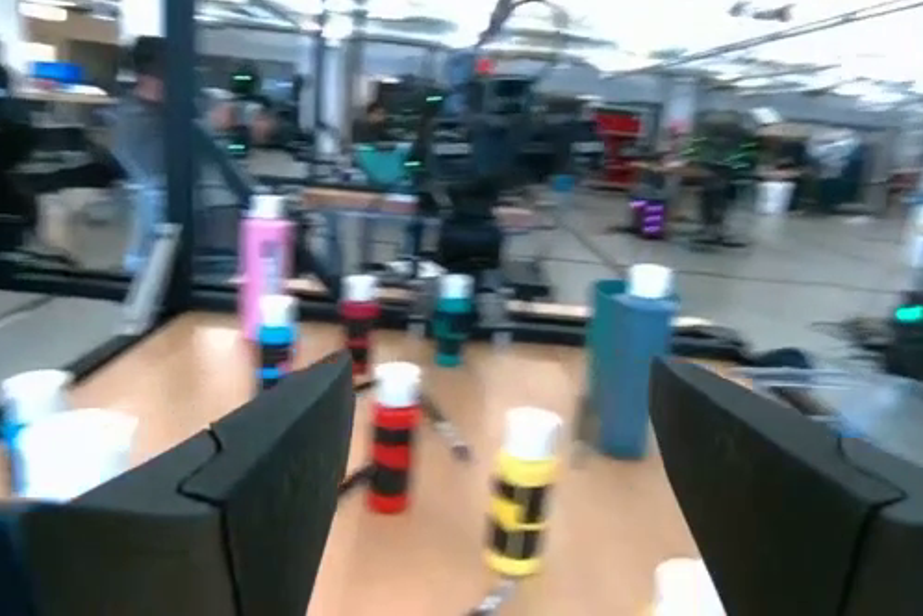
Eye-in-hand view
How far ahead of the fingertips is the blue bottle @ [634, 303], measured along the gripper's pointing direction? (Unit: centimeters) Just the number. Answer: 35.1
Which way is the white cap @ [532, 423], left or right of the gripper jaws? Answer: right
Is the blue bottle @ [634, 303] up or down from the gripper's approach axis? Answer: down
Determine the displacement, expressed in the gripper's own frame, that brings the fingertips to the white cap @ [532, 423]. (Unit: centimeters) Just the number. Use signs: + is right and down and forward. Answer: (3.5, 14.6, 20.0)
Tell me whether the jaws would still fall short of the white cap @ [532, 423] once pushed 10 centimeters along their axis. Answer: yes
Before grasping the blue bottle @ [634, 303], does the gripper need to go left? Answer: no
